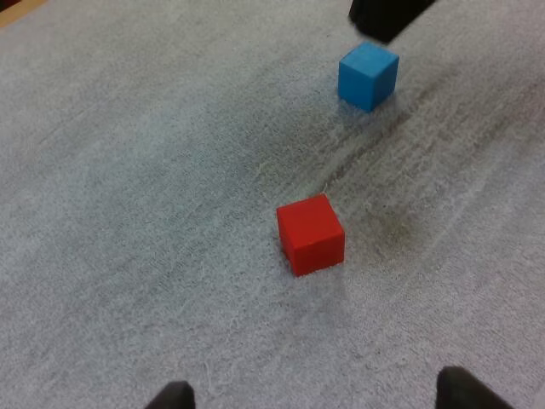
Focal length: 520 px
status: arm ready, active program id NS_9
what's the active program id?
the active program id is NS_9.
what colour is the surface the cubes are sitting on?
the surface is grey.
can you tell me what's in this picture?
a red cube and a blue cube sit on a grey textured surface, with dark gripper tips at the bottom edge and a black object near the top.
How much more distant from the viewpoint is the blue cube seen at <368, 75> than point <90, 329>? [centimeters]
Around 7.8 centimeters deeper.
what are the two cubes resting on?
a grey, textured surface
